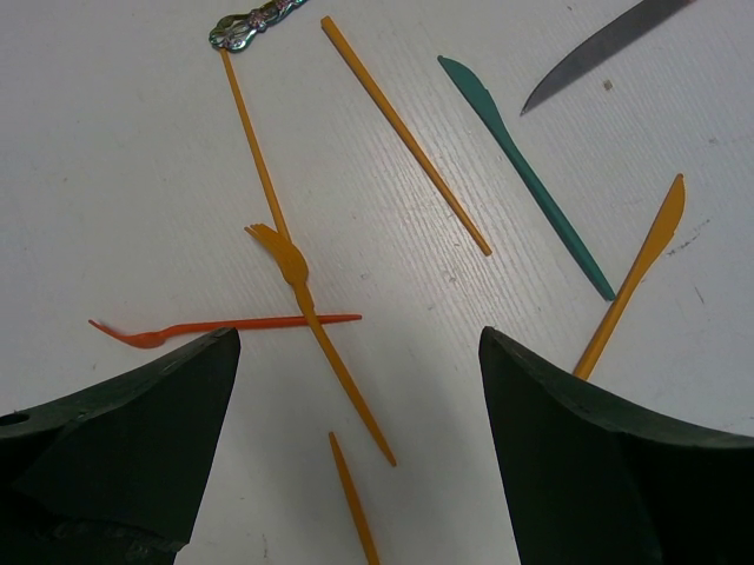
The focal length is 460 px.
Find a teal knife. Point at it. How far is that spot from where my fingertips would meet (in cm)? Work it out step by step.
Where the fingertips would meet: at (357, 341), depth ≈ 14.9 cm
Teal knife: at (523, 177), depth ≈ 29.2 cm
Forward = object depth − fingertip depth = 29.2 − 14.9 = 14.3 cm
Right of the fingertips ≈ 9.9 cm
Down from the fingertips ≈ -8.8 cm
Straight-line distance = √(forward² + right² + down²) = √(14.3² + 9.9² + (-8.8)²) = 19.5 cm
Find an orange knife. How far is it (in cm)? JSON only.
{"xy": [642, 265], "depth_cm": 28.5}
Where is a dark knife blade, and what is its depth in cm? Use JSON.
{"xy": [601, 48], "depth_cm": 28.8}
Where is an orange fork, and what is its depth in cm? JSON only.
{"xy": [283, 254], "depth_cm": 29.6}
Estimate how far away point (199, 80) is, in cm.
31.0
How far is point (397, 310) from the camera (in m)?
0.30
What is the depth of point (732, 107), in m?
0.28
